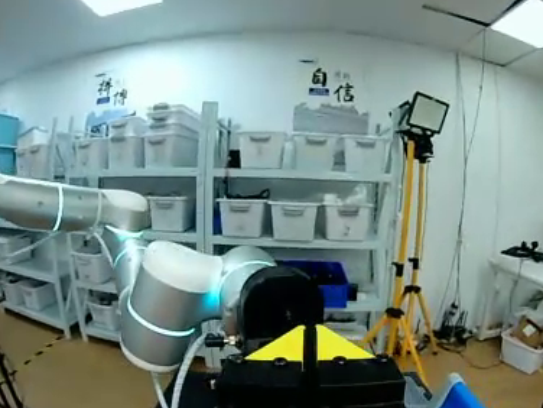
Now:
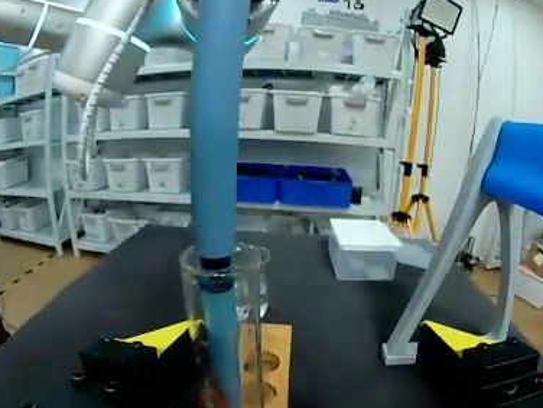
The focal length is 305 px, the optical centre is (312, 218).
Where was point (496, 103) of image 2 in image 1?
[482, 181]
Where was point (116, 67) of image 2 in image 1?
[179, 354]
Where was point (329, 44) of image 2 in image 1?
[322, 149]
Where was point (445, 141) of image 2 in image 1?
[434, 226]
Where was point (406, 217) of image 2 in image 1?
[399, 313]
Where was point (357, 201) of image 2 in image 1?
[353, 298]
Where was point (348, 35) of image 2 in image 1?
[340, 139]
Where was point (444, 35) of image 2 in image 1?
[431, 134]
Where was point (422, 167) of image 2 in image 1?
[413, 260]
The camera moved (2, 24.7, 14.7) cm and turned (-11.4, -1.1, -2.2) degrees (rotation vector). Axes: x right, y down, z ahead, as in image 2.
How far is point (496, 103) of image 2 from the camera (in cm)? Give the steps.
Same point in image 1: (482, 181)
Lens distortion: too large to triangulate
Depth ≈ 216.2 cm
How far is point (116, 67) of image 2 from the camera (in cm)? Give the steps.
Same point in image 1: (179, 354)
Lens distortion: too large to triangulate
Depth ≈ 22.6 cm
